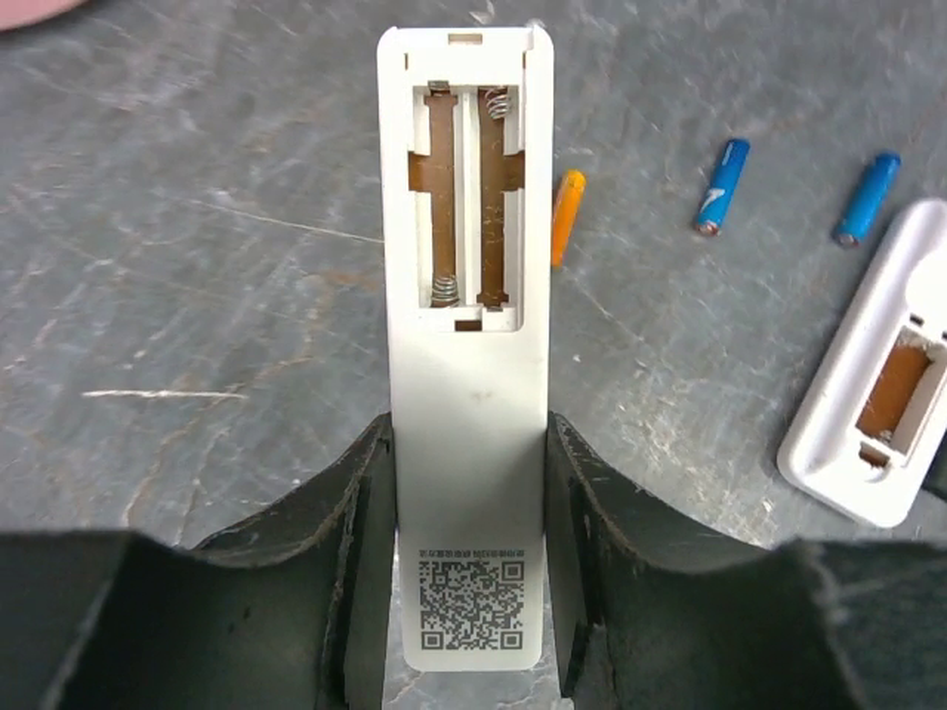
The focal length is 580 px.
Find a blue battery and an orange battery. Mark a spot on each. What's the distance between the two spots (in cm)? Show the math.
Blue battery: pixel (721, 188), depth ~ 24.5 cm
Orange battery: pixel (573, 181), depth ~ 24.7 cm
Offset in the image plane ~ 6.3 cm
Depth offset = 24.7 - 24.5 = 0.2 cm
Total distance = sqrt(offset in the image plane**2 + depth offset**2) = sqrt(6.3**2 + 0.2**2) = 6.3 cm
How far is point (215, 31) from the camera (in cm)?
26.7
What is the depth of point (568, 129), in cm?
25.7
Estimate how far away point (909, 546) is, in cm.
3.4
